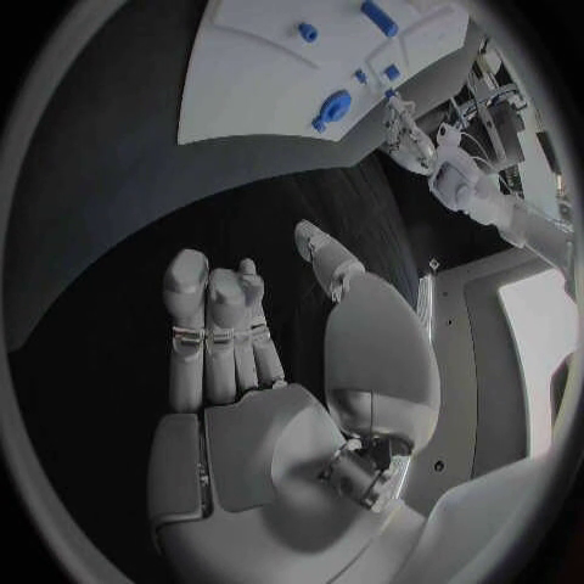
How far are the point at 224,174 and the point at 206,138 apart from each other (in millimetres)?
102

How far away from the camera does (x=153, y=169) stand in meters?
0.14

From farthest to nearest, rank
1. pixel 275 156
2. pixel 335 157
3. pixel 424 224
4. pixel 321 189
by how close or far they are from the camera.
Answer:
pixel 424 224, pixel 321 189, pixel 335 157, pixel 275 156

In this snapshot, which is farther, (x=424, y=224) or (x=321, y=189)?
(x=424, y=224)

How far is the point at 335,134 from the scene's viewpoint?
324 millimetres

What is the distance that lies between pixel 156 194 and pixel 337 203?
1.12 meters

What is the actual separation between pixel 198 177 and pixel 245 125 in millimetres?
96

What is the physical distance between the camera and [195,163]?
7.06 inches

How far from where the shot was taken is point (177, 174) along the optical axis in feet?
0.56

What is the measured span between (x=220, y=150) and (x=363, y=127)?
1.378ft

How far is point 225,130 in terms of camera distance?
15.9 centimetres

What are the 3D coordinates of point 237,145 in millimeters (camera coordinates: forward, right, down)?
(204, -75, -178)

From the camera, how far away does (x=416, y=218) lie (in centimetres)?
233.6

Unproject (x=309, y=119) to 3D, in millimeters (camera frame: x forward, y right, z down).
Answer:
(227, 40, -244)

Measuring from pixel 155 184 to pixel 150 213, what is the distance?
0.05m

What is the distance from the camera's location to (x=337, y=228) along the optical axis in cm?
102.2

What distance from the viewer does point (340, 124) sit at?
286mm

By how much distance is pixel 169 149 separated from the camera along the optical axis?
0.13 m

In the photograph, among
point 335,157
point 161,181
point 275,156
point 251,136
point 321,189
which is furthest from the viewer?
point 321,189

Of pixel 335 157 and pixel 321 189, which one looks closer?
pixel 335 157

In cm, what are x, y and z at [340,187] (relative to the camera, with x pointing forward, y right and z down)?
(111.8, 40.3, -63.6)

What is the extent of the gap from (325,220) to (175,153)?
91.3cm
